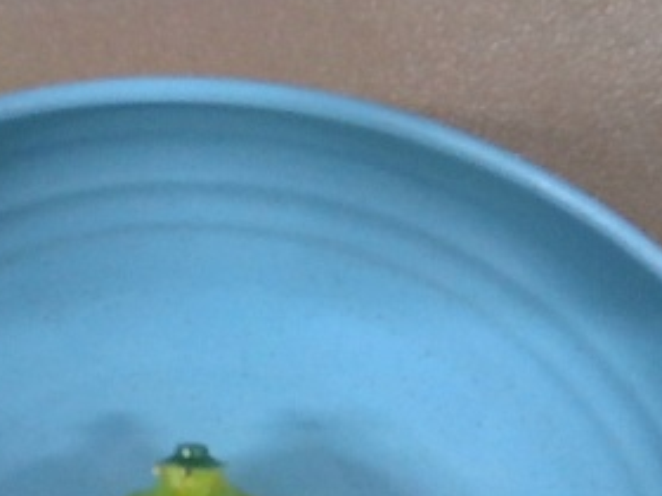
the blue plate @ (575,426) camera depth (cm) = 13.4
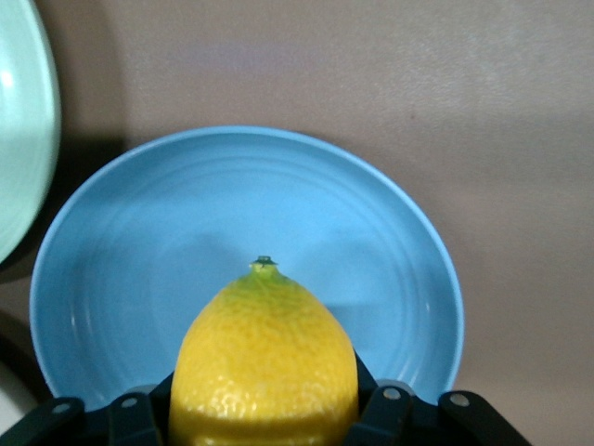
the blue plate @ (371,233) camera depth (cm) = 16.4
